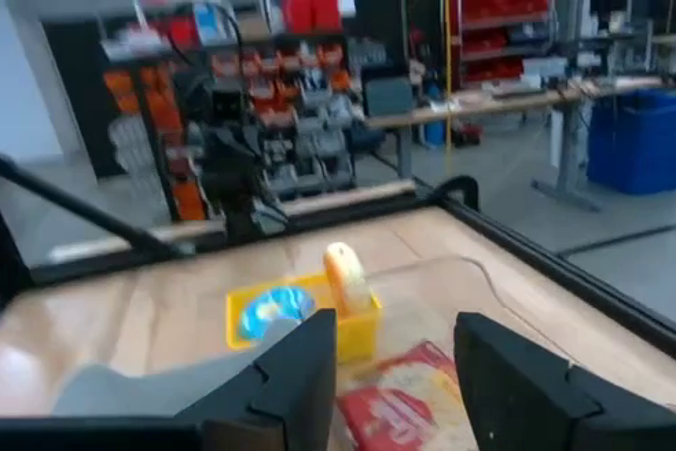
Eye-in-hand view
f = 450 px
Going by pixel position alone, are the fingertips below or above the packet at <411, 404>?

Above

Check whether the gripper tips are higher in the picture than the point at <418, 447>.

Yes

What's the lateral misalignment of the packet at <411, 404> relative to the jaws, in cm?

3.4 cm to the right

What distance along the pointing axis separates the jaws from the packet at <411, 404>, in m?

About 0.174 m

